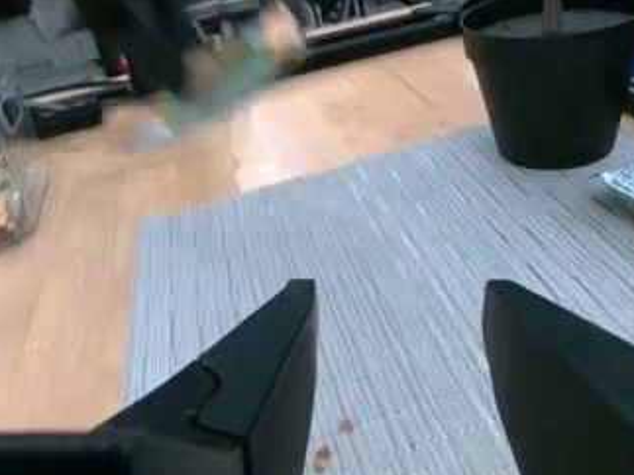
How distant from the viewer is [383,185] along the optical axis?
17.82 inches

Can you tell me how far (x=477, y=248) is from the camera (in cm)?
37.0

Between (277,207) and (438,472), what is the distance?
0.245m

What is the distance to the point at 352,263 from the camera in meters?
0.381

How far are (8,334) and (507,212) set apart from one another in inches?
12.25

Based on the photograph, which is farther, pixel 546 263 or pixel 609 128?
pixel 609 128

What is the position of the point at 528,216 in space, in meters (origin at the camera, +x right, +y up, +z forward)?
(0.131, 0.013, 0.387)

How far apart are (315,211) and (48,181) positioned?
0.917ft

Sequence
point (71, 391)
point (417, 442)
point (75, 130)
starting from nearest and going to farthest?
point (417, 442) → point (71, 391) → point (75, 130)

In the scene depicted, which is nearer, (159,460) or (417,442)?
(159,460)

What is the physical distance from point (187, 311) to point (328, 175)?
6.50 inches

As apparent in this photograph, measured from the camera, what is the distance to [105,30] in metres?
0.343

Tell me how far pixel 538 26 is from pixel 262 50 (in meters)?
0.219

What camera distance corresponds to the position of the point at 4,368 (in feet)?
1.187

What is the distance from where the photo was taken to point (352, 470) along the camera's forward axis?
262mm

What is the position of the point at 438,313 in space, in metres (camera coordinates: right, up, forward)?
(0.063, -0.039, 0.330)

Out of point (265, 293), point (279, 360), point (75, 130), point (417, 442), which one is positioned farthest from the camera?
point (75, 130)

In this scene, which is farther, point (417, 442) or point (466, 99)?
point (466, 99)

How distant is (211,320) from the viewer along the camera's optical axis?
36.2cm

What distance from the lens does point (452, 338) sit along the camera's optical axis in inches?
12.32

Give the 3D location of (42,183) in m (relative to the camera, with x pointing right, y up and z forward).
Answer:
(-0.245, 0.049, 0.574)

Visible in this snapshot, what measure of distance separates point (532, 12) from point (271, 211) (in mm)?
238

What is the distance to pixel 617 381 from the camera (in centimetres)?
6.9
